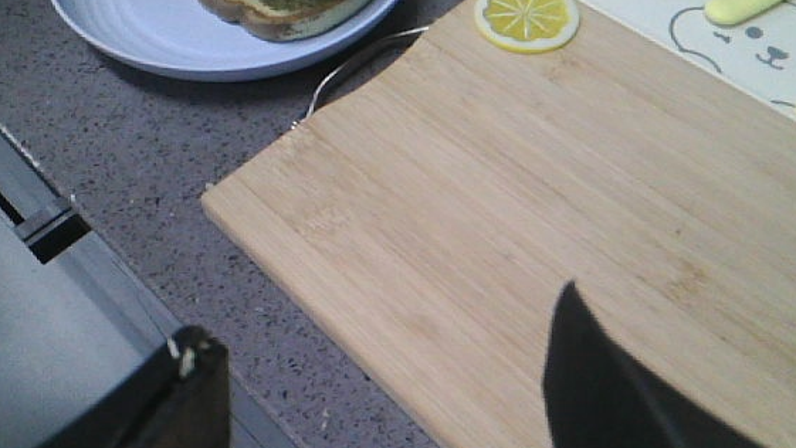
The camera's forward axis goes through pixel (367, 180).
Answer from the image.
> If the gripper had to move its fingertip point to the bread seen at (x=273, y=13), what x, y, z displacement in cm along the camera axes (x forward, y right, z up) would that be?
(27.8, -5.6, 12.6)
